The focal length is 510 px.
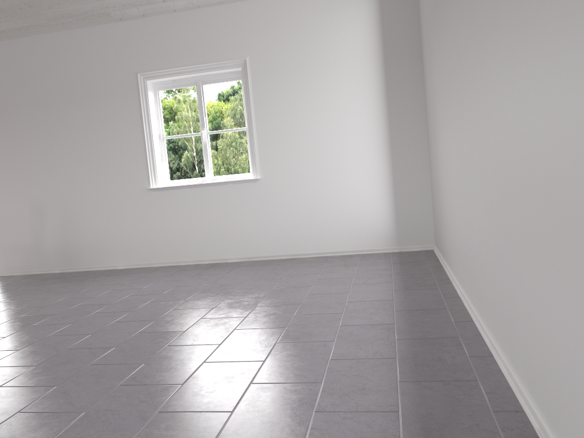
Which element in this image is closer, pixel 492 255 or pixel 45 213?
pixel 492 255

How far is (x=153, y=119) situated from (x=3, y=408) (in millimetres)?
3872

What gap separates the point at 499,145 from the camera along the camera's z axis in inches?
72.5

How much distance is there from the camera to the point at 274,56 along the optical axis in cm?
509

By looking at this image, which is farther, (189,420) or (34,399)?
(34,399)

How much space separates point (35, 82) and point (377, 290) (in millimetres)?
4478

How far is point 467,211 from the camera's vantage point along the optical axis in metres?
2.72

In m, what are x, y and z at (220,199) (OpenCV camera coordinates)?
(-0.76, -0.20, 5.34)

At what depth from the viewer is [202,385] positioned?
7.07ft

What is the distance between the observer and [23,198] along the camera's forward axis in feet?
18.9

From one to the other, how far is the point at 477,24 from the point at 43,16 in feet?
16.0

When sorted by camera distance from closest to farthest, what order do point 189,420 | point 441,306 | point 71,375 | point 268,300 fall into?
1. point 189,420
2. point 71,375
3. point 441,306
4. point 268,300

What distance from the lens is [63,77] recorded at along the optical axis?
553 cm

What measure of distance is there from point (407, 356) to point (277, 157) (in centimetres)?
325

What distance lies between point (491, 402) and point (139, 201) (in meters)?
4.51

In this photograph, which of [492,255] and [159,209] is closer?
[492,255]

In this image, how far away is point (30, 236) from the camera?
19.0 ft

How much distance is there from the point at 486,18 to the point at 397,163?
310 cm

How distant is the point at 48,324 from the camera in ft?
11.3

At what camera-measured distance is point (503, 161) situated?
1806 mm

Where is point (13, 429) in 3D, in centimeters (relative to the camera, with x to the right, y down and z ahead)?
(-105, 79, 190)

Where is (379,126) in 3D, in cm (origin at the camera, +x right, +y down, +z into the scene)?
(86, -90, 497)

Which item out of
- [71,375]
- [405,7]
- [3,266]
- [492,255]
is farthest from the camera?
[3,266]
